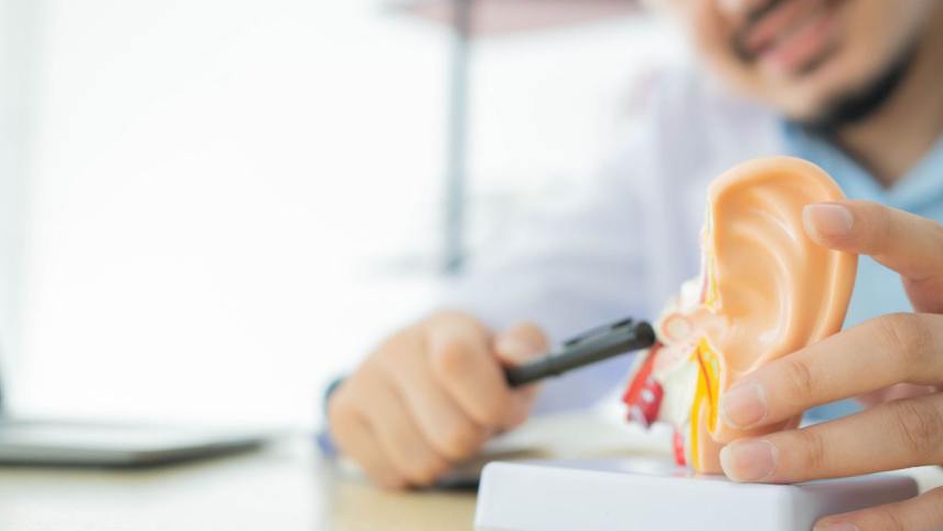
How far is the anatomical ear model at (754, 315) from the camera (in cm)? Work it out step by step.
Endpoints: (814, 164), (688, 467)
Physical span ≈ 15.4 cm
Span in the image = √((814 - 688)² + (467 - 164)²) = 328 px
Focal length ≈ 970 px
Depth = focal length · physical span / span in the image = 970 · 15.4 / 328 = 45.5 cm
